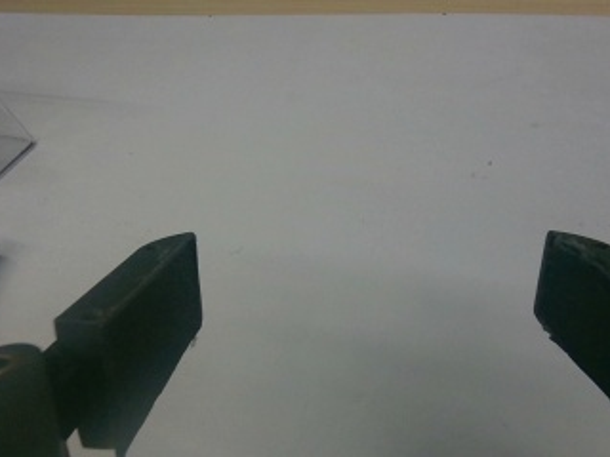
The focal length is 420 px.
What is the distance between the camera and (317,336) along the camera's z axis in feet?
0.531

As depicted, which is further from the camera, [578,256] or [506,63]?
[506,63]

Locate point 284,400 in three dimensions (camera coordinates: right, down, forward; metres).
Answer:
(-0.007, 0.062, 0.149)

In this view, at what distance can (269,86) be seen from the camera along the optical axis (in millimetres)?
279

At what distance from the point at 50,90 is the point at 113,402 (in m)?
0.339

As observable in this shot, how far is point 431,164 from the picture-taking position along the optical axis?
0.681 feet

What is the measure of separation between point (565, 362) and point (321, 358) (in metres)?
0.086

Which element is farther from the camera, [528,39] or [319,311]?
[528,39]

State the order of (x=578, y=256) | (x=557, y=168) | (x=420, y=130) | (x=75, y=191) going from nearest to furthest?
(x=578, y=256) → (x=557, y=168) → (x=420, y=130) → (x=75, y=191)

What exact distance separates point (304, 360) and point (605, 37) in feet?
0.884

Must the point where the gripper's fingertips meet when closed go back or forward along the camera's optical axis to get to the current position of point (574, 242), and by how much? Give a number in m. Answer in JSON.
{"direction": "back", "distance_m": 0.031}

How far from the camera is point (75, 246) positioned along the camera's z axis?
8.56 inches

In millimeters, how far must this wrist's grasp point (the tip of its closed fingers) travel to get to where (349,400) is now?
63

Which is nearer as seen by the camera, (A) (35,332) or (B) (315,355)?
(B) (315,355)

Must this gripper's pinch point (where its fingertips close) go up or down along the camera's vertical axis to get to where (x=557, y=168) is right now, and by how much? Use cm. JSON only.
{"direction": "up", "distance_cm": 3.5}

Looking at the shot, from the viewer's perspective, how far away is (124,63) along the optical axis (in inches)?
13.31

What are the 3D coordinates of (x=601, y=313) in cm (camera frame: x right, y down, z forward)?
(5.5, 1.6, 7.3)

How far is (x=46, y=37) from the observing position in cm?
40.0

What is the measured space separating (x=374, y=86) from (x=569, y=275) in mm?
203

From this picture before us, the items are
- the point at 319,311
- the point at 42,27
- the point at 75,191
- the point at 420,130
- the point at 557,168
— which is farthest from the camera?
the point at 42,27

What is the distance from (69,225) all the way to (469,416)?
0.213m

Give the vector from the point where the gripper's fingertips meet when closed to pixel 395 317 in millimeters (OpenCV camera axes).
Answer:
(20, 28, 49)

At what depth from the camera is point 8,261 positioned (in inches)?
8.61

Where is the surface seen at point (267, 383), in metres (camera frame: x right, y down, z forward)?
(-0.013, 0.057, 0.154)

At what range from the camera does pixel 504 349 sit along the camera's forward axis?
144 millimetres

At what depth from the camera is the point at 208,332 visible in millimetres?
172

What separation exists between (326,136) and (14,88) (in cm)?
27.3
